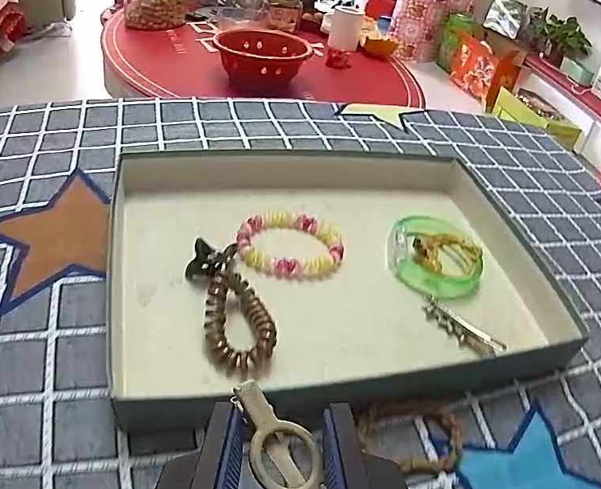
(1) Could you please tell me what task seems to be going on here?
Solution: Sorting small accessories into a box
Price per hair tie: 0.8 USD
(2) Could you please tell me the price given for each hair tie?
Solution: 0.8 USD
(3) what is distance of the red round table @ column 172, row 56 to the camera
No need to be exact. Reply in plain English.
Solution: In this image, the depth of the red round table @ column 172, row 56 is roughly 37 inches.
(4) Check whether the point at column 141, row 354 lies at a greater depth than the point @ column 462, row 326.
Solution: no
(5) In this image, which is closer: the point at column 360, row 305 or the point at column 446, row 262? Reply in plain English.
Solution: Of the point at column 360, row 305 and the point at column 446, row 262, the lower depth value goes to the point at column 360, row 305.
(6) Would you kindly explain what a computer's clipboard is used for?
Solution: It temporarily holds copied or cut data so that it can be pasted elsewhere.
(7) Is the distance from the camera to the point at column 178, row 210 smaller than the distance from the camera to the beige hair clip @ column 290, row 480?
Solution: no
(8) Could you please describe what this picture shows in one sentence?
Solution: A gripper holds a beige, ring-shaped item beside a shallow box of bracelets and hair accessories on a checked cloth with stars, with a red table in the background.
